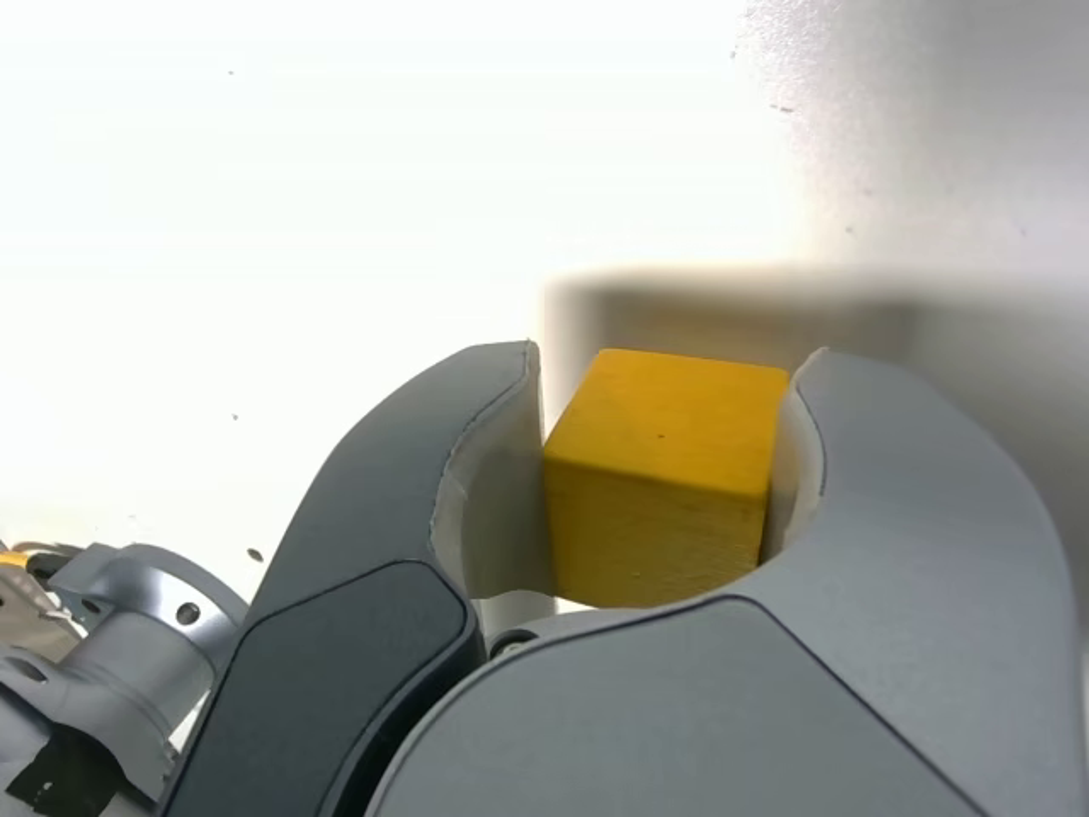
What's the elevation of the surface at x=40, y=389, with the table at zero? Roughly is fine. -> 0 cm.
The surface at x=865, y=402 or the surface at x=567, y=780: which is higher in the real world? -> The surface at x=567, y=780.
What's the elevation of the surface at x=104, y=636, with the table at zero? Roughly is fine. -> 4 cm.
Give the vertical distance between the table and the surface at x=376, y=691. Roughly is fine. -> 12 cm.
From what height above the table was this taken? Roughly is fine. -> 14 cm.
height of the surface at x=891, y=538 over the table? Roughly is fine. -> 9 cm.
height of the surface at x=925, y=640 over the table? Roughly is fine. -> 10 cm.
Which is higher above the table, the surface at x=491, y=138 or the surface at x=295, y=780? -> The surface at x=295, y=780.
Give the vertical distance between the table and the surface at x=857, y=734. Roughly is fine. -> 11 cm.
